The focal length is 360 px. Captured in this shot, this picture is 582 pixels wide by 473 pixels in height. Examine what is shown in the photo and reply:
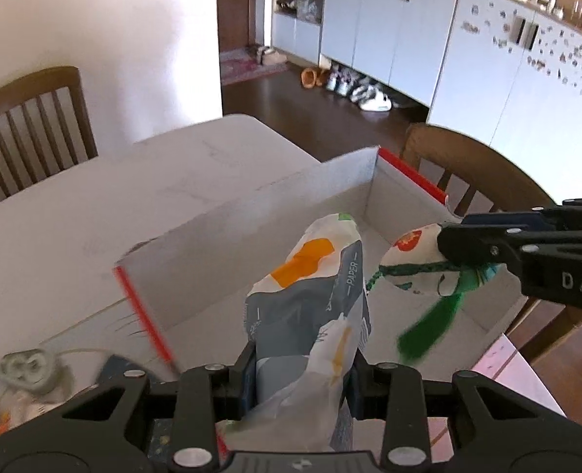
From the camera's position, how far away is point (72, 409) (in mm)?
69

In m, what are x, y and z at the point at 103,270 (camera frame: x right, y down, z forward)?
(-0.217, 0.037, 0.383)

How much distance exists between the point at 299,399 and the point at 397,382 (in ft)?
0.09

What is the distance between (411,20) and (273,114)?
3.356 feet

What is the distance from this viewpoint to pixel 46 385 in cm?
27.2

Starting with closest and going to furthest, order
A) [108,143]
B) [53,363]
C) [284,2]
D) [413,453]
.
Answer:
[413,453] < [53,363] < [108,143] < [284,2]

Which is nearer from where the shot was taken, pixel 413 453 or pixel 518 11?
pixel 413 453

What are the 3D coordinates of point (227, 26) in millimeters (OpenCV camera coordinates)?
(-541, -1792, 2708)

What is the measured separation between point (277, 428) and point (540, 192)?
56.7 cm

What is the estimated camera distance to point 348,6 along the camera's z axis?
205.3 centimetres

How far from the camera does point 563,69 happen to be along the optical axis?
119.4cm

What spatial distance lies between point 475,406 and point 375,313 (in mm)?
294

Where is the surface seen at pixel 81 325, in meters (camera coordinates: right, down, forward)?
(-0.223, 0.090, 0.334)

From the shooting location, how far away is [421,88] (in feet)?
6.40

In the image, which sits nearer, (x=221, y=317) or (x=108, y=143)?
(x=221, y=317)

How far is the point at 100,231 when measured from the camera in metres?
0.43

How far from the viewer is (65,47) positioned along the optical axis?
2.864 ft

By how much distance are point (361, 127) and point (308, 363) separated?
218.1cm

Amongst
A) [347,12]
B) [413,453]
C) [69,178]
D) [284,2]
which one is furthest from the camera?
[284,2]

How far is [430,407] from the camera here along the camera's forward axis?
8.7 cm

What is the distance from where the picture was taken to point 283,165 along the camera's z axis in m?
0.53

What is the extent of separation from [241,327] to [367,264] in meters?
0.16

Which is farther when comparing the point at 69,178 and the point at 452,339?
the point at 69,178
